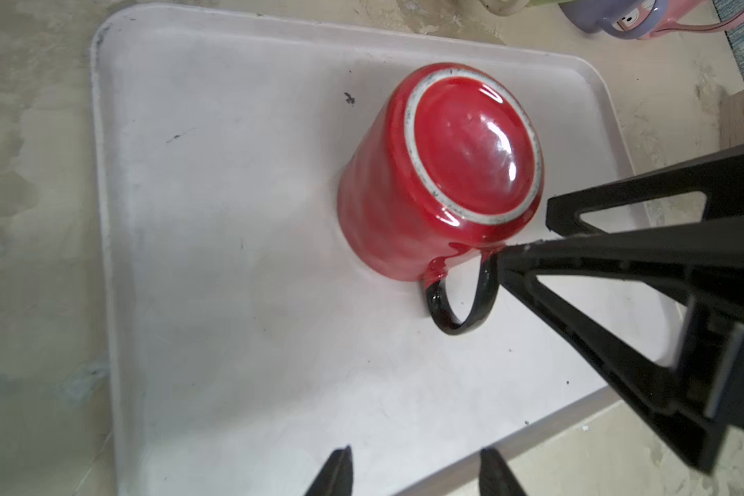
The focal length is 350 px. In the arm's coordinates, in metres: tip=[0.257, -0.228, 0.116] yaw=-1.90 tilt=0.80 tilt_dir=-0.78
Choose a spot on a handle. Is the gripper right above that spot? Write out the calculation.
Handle: at (500, 4)
Going straight down, the gripper lands at: (344, 384)
Gap right in the image: about 0.103 m
Gap up in the image: about 0.249 m
Image right, in the arm's axes = (cos(yaw), sin(yaw)) = (cos(-1.90), sin(-1.90)) = (-0.323, -0.946)
Image up, in the arm's axes = (-sin(yaw), cos(yaw)) = (0.946, -0.323)
Move = gap right * image right + gap up * image up = 0.103 * (-0.323, -0.946) + 0.249 * (0.946, -0.323) = (0.202, -0.178) m
New position = tip + move = (0.257, -0.228) + (0.202, -0.178) = (0.459, -0.406) m
Distance to move = sqrt(0.202^2 + (-0.178)^2) = 0.269 m
Lined up (within 0.02 m)? 0.269 >= 0.02, so no
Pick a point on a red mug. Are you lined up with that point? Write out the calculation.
Red mug: at (441, 180)
Going straight down, the gripper lands at: (344, 384)
Gap right in the image: about 0.017 m
Gap up in the image: about 0.079 m
Image right, in the arm's axes = (cos(yaw), sin(yaw)) = (cos(-1.90), sin(-1.90)) = (-0.323, -0.946)
Image up, in the arm's axes = (-sin(yaw), cos(yaw)) = (0.946, -0.323)
Move = gap right * image right + gap up * image up = 0.017 * (-0.323, -0.946) + 0.079 * (0.946, -0.323) = (0.069, -0.042) m
New position = tip + move = (0.257, -0.228) + (0.069, -0.042) = (0.326, -0.270) m
Distance to move = sqrt(0.069^2 + (-0.042)^2) = 0.081 m
Lined up (within 0.02 m)? 0.081 >= 0.02, so no
